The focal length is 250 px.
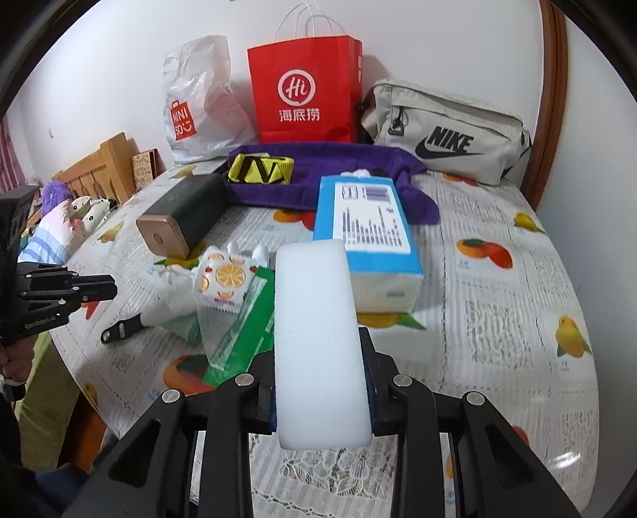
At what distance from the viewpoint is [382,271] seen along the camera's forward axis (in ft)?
0.584

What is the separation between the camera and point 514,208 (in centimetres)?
35.2

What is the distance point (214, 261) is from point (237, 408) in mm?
184

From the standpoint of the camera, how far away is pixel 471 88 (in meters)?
0.385

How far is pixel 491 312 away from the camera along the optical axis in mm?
206

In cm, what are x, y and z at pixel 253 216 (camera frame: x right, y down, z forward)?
(-10.0, -7.8, 33.4)

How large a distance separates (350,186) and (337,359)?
218mm

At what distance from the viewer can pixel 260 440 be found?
5.61 inches

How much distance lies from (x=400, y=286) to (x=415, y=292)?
16 millimetres

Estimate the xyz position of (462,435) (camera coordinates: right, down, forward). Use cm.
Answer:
(4.4, 5.2, 5.5)

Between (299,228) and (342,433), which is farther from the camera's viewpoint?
(299,228)

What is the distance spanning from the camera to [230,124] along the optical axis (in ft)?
1.538

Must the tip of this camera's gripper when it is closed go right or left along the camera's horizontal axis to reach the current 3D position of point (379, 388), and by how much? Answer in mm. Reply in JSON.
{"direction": "right", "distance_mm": 18}

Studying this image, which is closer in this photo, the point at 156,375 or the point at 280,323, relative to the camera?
the point at 280,323

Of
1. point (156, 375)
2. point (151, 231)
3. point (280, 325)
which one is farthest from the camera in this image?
point (151, 231)

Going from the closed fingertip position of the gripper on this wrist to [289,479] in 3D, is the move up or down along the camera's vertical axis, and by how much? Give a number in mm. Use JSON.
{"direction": "down", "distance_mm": 106}

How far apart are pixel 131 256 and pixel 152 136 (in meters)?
0.739

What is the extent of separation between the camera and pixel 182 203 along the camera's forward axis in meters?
0.260

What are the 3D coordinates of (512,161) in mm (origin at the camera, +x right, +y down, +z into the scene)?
(421, -244, 385)

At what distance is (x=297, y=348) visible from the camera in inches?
3.33

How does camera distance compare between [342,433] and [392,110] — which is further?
[392,110]

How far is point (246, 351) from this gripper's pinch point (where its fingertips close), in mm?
82

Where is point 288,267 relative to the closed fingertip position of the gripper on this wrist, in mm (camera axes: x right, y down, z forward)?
(-16, -38, -26)

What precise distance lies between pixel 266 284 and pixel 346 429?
0.176 metres

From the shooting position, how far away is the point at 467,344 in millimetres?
186

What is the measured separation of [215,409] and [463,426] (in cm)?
7.8

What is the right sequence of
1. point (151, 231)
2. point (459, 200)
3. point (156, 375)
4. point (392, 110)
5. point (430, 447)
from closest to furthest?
point (430, 447) → point (156, 375) → point (151, 231) → point (459, 200) → point (392, 110)
